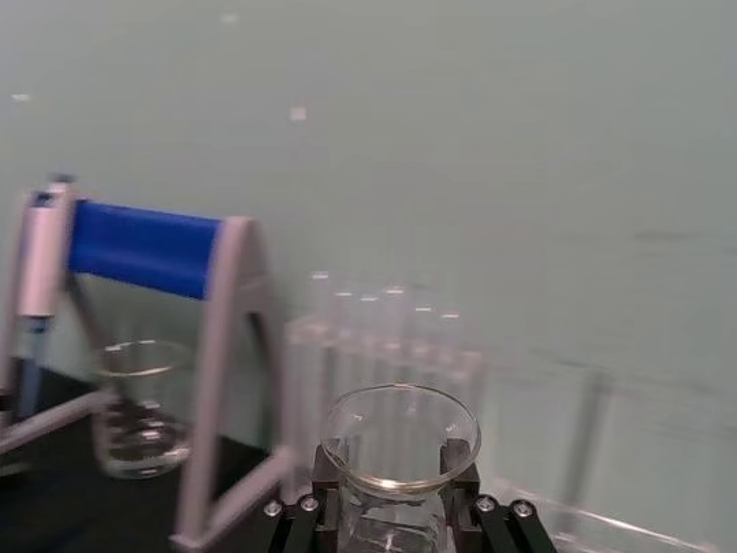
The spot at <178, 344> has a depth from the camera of 22.6 in.
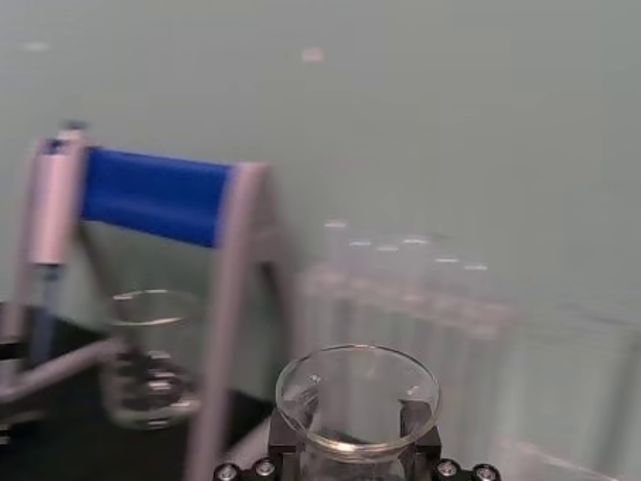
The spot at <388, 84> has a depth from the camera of 17.6 in.
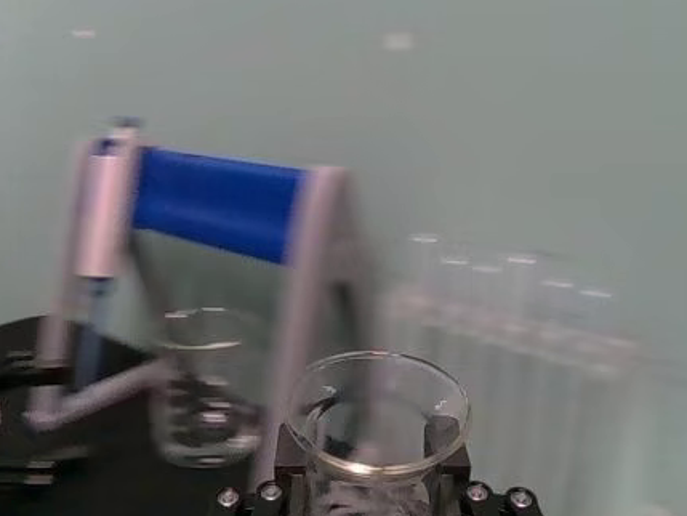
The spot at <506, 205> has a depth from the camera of 17.4 in.
